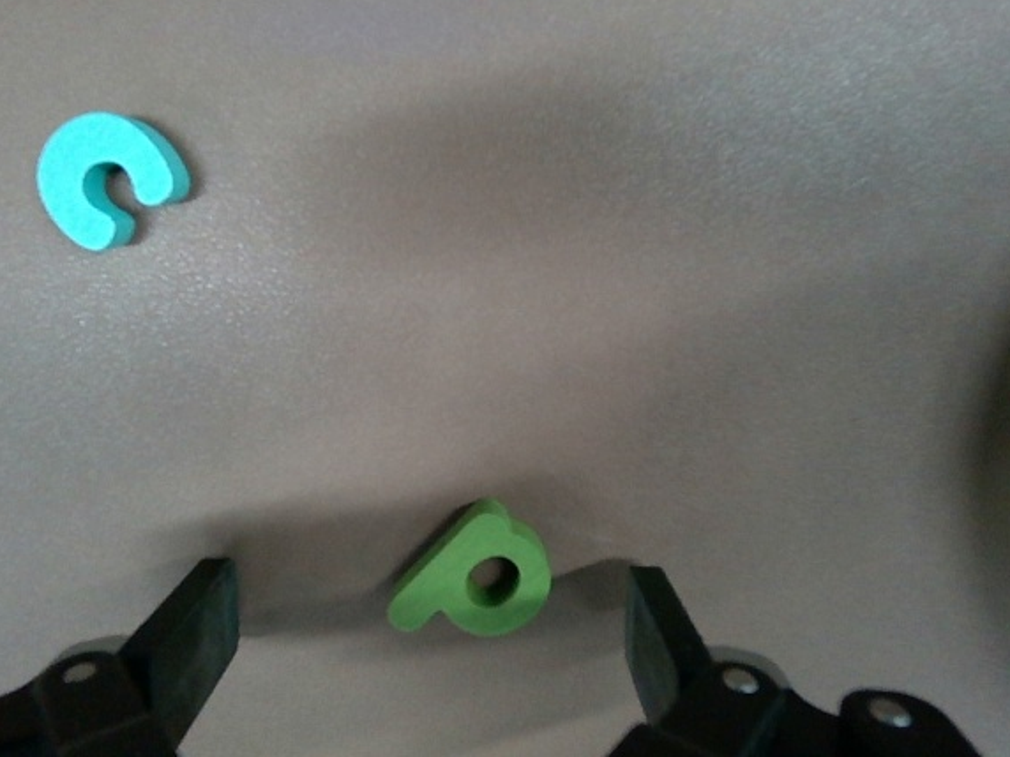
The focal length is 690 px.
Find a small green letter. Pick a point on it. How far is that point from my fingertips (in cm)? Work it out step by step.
Where the fingertips would meet: at (432, 599), depth ≈ 16.4 cm
Small green letter: at (437, 584), depth ≈ 14.0 cm
Ahead = object depth - fingertip depth = 14.0 - 16.4 = -2.4 cm
Right of the fingertips ≈ 0.2 cm
Down from the fingertips ≈ -1.2 cm
Total distance = √(ahead² + right² + down²) = √((-2.4)² + 0.2² + (-1.2)²) = 2.7 cm
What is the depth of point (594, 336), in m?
0.140
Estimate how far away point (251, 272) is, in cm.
13.6
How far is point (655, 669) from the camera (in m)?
0.126
